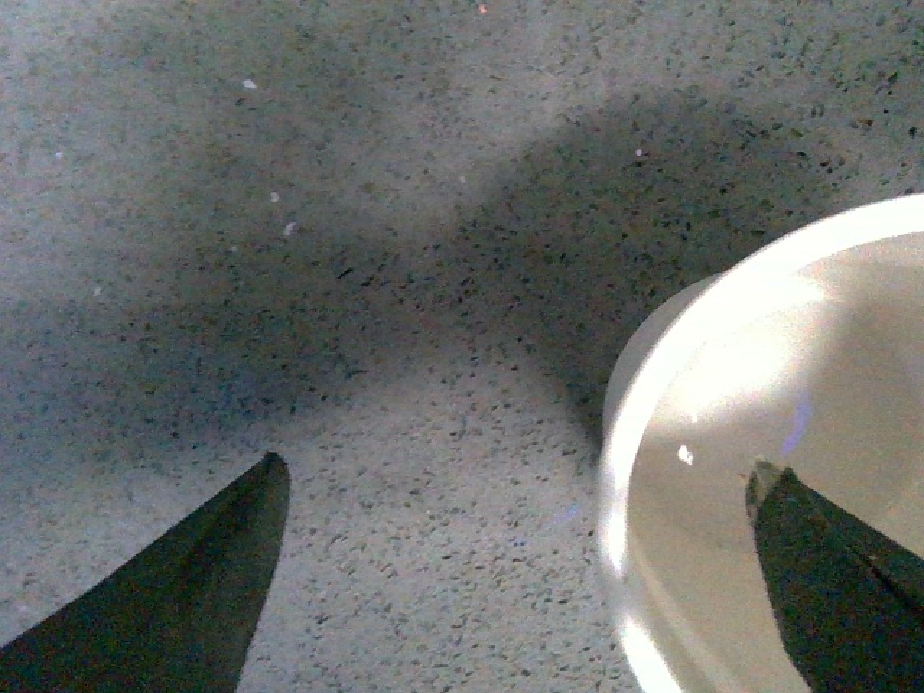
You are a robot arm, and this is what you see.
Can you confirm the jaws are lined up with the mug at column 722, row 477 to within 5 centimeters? no
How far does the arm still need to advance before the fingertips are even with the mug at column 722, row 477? 4.7 centimeters
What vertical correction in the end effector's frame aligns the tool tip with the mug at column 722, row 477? down: 4.2 centimeters
